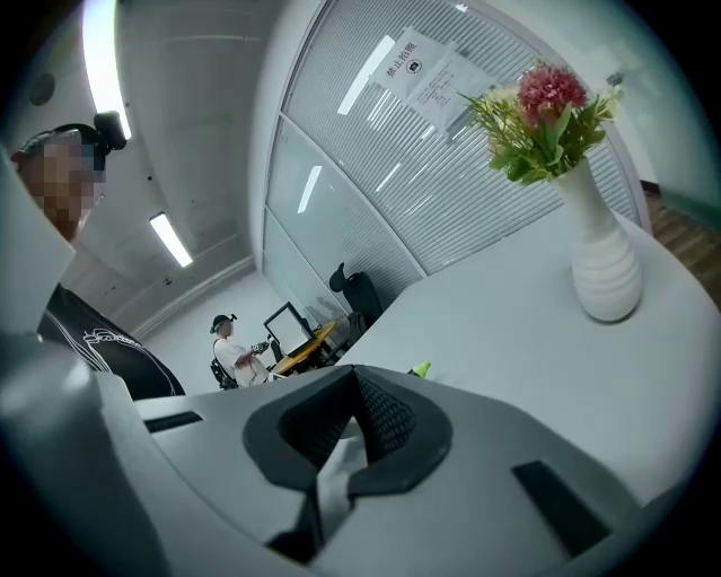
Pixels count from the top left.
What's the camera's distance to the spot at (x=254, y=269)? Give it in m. 3.786m.
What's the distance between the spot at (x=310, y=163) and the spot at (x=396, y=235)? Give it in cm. 87.4cm.
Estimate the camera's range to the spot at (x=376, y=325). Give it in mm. 886mm.
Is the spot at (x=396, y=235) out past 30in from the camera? Yes.
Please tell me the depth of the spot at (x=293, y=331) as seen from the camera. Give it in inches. 65.0in.
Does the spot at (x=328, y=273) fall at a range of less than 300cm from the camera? Yes.
